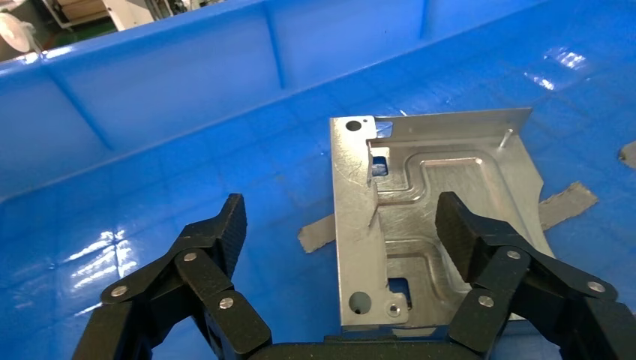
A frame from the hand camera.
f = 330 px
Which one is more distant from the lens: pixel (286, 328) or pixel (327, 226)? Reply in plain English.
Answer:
I'd go with pixel (327, 226).
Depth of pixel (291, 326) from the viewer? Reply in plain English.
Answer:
Its depth is about 198 mm.
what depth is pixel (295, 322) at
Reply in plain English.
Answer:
Around 199 mm.
